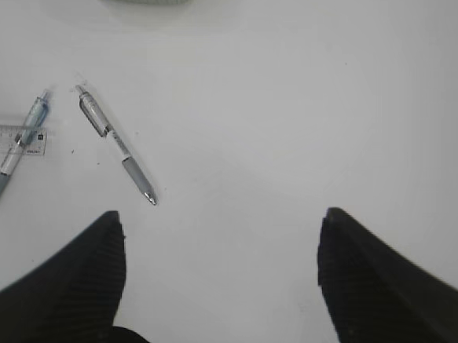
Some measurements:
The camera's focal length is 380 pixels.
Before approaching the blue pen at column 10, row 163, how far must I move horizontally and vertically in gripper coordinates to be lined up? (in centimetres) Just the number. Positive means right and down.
(-20.8, 11.2)
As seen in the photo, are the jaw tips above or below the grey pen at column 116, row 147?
below
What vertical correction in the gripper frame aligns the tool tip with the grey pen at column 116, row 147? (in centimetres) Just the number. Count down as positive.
9.9
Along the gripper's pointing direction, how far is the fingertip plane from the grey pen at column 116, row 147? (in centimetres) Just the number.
26.4
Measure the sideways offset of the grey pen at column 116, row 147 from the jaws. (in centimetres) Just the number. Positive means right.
-10.2
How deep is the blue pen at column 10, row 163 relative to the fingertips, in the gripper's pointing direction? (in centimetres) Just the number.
25.5
